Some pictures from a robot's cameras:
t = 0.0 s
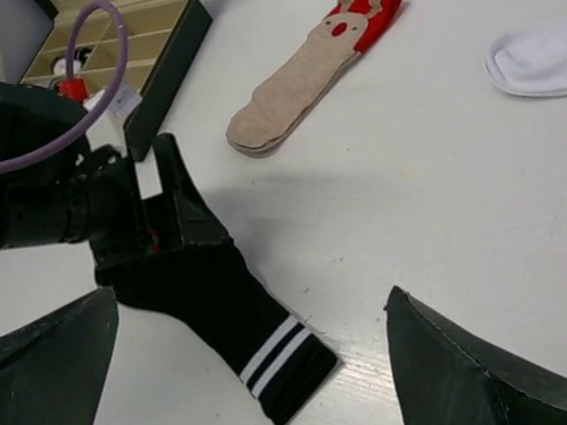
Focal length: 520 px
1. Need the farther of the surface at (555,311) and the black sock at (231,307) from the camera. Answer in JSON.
{"estimate": "black sock at (231,307)"}
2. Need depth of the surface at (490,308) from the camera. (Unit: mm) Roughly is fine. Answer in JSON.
{"estimate_mm": 380}
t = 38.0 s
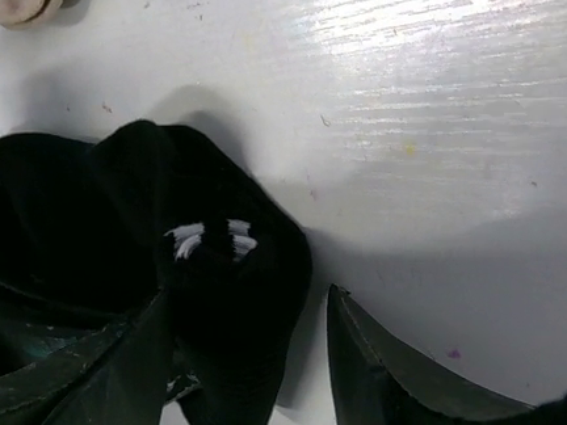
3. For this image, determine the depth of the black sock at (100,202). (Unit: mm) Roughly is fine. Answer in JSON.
{"estimate_mm": 192}
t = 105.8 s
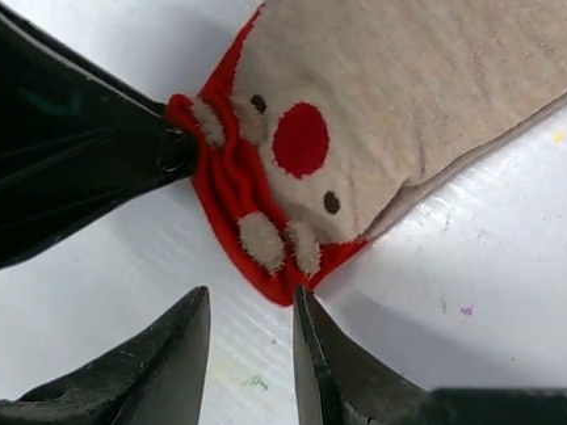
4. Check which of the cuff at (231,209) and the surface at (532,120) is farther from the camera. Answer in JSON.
{"estimate": "cuff at (231,209)"}
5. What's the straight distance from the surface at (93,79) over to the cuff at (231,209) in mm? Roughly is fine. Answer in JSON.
{"estimate_mm": 57}
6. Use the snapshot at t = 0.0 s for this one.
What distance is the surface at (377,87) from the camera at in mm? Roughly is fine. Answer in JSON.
{"estimate_mm": 540}
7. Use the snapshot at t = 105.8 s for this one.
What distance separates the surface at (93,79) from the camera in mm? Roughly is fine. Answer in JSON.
{"estimate_mm": 142}
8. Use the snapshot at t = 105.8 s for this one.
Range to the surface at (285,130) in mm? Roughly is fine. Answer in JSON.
{"estimate_mm": 165}
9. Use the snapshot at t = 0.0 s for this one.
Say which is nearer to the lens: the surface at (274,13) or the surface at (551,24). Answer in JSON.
{"estimate": "surface at (551,24)"}
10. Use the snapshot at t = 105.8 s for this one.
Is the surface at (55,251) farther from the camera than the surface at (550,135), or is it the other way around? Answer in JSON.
{"estimate": "surface at (55,251)"}
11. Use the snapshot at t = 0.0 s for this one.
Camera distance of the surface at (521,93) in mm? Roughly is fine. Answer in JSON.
{"estimate_mm": 450}
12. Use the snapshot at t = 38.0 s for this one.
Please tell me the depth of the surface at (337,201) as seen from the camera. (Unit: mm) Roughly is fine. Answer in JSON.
{"estimate_mm": 138}
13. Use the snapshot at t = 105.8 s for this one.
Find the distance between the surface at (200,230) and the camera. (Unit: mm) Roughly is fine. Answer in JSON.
{"estimate_mm": 199}
